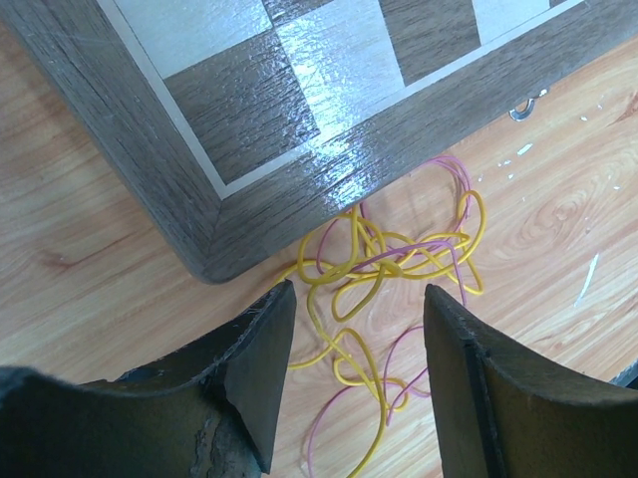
Order the surface at 439,283 and the surface at 597,277 by distance to the camera: which is closest?
The nearer one is the surface at 439,283.
The surface at 183,219 — depth?
Around 0.121 m.
Is the surface at 187,276 or is the surface at 379,82 the farther one from the camera?
I'd go with the surface at 187,276.
Which of the surface at 319,271 and the surface at 335,88 is at the front, depth-wise?
The surface at 335,88.
How far are the surface at 439,283 and the surface at 597,277 from each other?
Just about 0.121 m.
